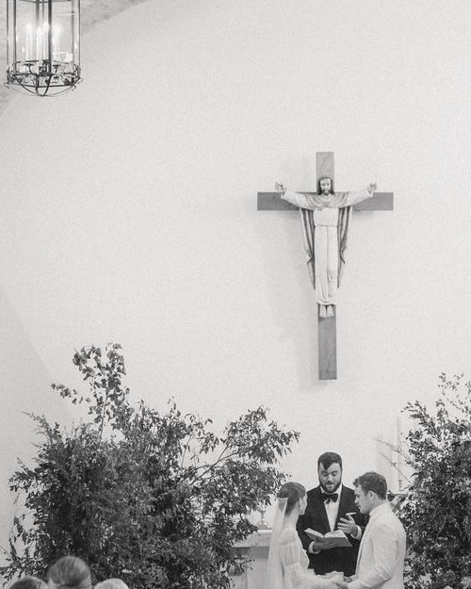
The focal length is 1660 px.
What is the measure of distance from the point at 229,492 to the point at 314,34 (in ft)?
22.5

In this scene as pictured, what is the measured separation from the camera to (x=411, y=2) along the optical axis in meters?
15.3

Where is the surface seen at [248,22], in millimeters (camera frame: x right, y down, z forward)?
(117, -2532, 15419)

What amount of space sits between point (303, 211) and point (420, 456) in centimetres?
591

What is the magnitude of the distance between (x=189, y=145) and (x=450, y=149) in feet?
7.90

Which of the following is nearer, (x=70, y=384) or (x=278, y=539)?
(x=278, y=539)

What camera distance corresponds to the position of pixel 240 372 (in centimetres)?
1514

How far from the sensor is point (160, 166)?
15.4 m

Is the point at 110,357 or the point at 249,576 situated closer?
the point at 110,357

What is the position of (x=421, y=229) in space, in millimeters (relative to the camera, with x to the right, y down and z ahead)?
(1706, -596, 15195)

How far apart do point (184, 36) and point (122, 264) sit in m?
2.20

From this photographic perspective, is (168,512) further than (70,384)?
No

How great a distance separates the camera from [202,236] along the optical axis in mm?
15292

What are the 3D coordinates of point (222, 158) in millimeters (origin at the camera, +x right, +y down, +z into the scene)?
(-117, -1252, 15349)

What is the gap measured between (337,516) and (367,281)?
3797mm

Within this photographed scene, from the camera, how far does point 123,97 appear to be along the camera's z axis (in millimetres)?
15419

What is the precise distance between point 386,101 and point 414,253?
56.9 inches

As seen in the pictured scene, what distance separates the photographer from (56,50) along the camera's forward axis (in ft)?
35.0

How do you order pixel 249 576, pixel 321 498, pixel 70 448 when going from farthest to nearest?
pixel 249 576 → pixel 321 498 → pixel 70 448

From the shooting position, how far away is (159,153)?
50.4 ft

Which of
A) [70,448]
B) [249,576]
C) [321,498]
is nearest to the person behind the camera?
[70,448]

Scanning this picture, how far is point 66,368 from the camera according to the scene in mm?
15232

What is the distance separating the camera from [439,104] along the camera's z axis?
15278 millimetres
